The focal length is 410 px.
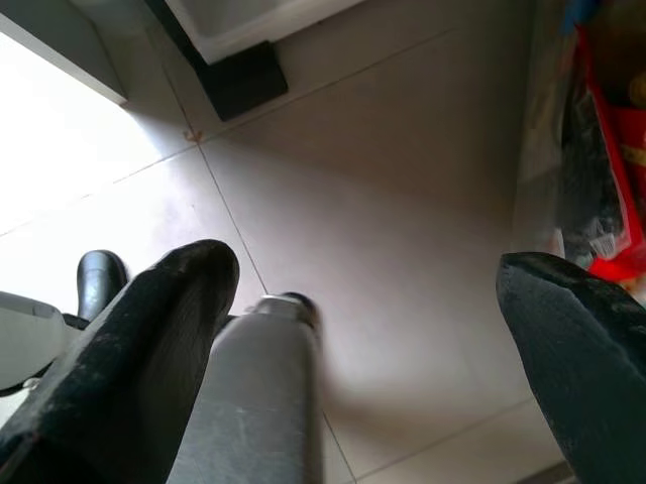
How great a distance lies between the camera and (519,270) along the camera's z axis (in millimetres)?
89

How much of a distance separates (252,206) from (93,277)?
25.9 cm

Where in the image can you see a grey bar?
[257,404]

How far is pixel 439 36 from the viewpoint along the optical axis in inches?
25.34

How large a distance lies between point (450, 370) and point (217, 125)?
20.96 inches

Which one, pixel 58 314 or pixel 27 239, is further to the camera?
pixel 27 239

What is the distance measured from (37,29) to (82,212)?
0.252 metres

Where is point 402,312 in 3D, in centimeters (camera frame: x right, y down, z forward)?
(12.4, 11.8, 64.0)

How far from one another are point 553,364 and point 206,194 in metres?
0.599

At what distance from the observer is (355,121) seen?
634mm

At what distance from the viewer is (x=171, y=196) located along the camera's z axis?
2.035ft

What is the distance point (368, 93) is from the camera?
633mm

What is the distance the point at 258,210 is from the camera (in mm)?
631

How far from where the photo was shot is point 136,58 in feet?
2.017

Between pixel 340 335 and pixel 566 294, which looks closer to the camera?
pixel 566 294

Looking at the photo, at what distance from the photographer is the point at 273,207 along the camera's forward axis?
2.077 feet

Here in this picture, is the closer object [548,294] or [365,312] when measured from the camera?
[548,294]

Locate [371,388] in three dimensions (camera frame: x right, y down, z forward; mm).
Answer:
(77, 241, 644)
